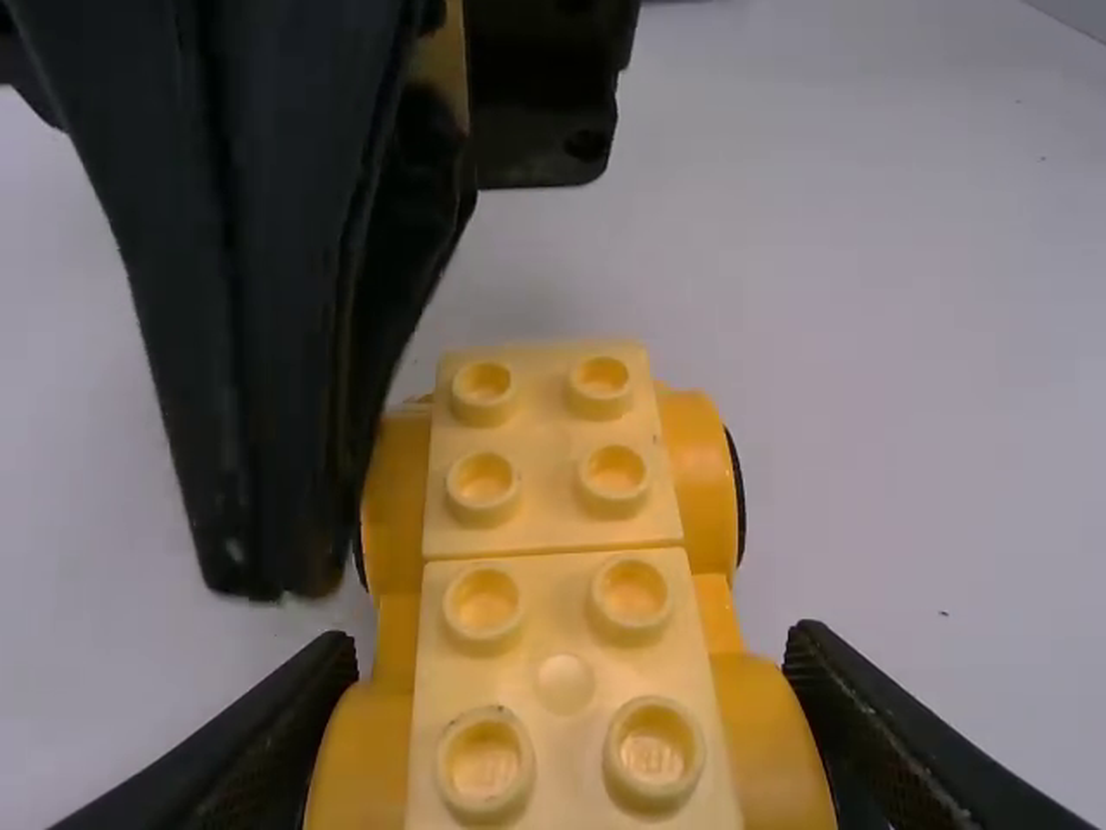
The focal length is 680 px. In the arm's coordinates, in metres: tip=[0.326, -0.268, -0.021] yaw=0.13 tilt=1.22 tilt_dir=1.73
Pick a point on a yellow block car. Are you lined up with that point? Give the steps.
Yellow block car: at (553, 450)
Where the gripper would land if it went straight down: (571, 666)
Offset right in the picture ≈ -0.001 m
Offset up in the picture ≈ 0.018 m
Picture right, in the arm's axes = (cos(yaw), sin(yaw)) = (cos(0.13), sin(0.13)) = (0.992, 0.130)
Picture up, in the arm's axes = (-sin(yaw), cos(yaw)) = (-0.130, 0.992)
Move = offset right × picture right + offset up × picture up = -0.001 × (0.992, 0.130) + 0.018 × (-0.130, 0.992) = (-0.003, 0.018) m
New position = tip + move = (0.326, -0.268) + (-0.003, 0.018) = (0.323, -0.250) m
Distance to move = √((-0.003)² + 0.018²) = 0.018 m
Lined up (within 0.02 m)? 0.018 < 0.02, so yes
